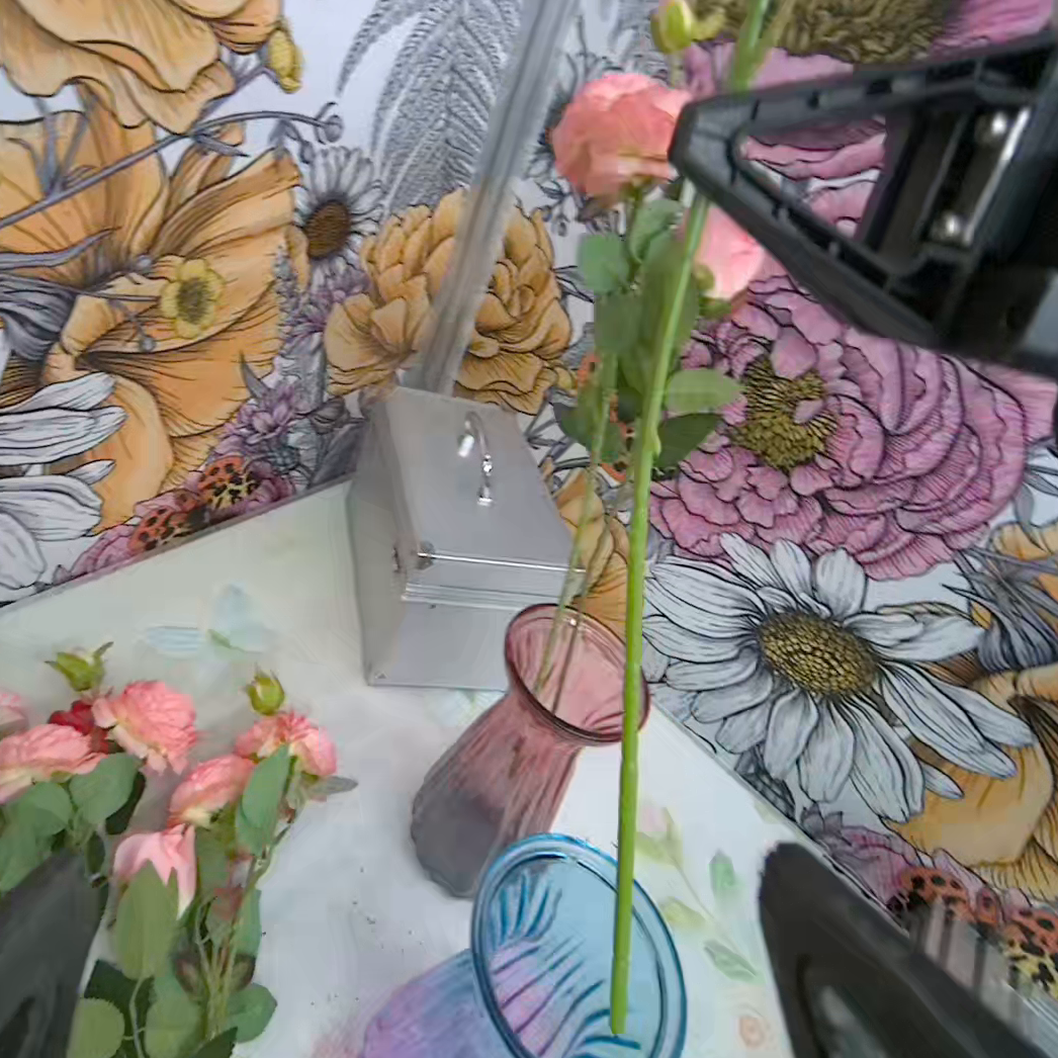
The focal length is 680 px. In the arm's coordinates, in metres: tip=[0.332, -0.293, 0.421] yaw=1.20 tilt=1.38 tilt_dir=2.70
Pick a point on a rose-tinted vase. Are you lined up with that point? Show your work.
Rose-tinted vase: at (493, 787)
Going straight down, the gripper lands: below the image
Gap right in the image ~ 0.142 m
Gap up in the image ~ 0.211 m
Image right, in the arm's axes = (cos(yaw), sin(yaw)) = (cos(1.20), sin(1.20)) = (0.362, 0.932)
Image up, in the arm's axes = (-sin(yaw), cos(yaw)) = (-0.932, 0.362)
Move = gap right * image right + gap up * image up = 0.142 * (0.362, 0.932) + 0.211 * (-0.932, 0.362) = (-0.145, 0.209) m
Target = tip + move = (0.332, -0.293) + (-0.145, 0.209) = (0.187, -0.084) m
Length of the move = sqrt((-0.145)**2 + 0.209**2) = 0.254 m
Lined up (within 0.02 m)? 0.254 >= 0.02, so no
